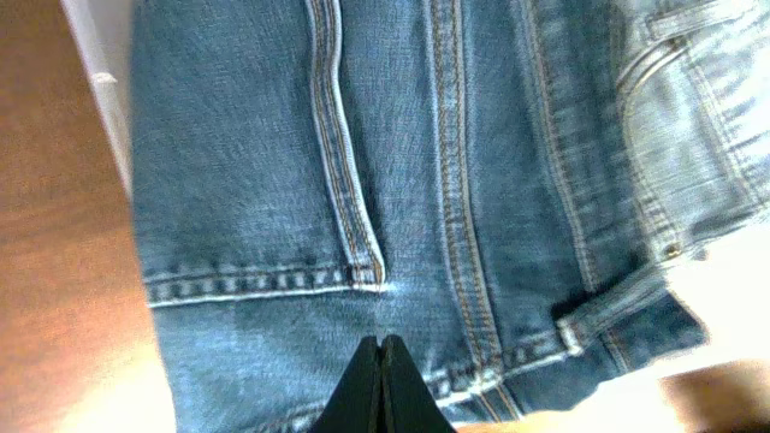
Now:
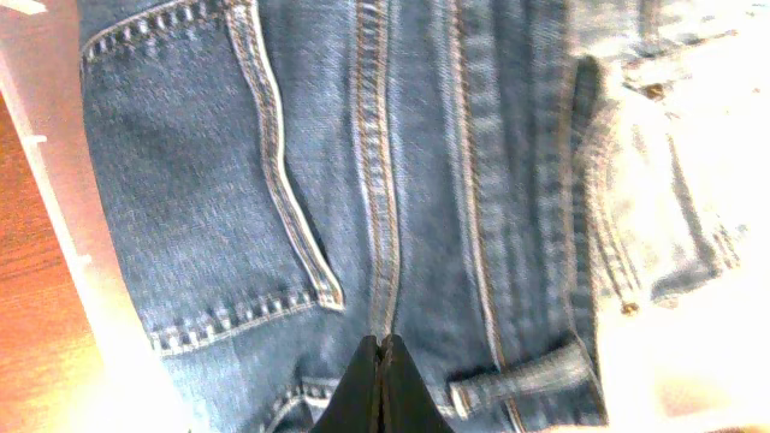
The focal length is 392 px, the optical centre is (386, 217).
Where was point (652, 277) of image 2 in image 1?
[686, 218]
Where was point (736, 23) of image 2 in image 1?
out of view
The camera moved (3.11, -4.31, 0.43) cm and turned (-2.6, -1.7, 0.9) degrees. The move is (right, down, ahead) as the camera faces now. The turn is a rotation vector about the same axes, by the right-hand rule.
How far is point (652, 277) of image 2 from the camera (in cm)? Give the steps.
Same point in image 1: (686, 218)
Lens distortion: small
Without the rotation = (686, 218) rotated by (2.6, 1.7, -0.9) degrees = (705, 195)
Disparity in y = 195 − 277 = -82 px
Pixels from centre = 195 − 217 = -22 px
Depth = (focal length × move down − pixels from centre × move ahead) ÷ disparity = (392 × (-4.31) − (-22) × 0.43) ÷ (-82) = (-1689.52 − (-9.46)) ÷ (-82) = -1680.06 ÷ (-82) = 20.5 cm
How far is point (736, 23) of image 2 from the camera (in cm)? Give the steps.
Same point in image 1: out of view, so can't triangulate
Depth by eye ≈ 17.9 cm
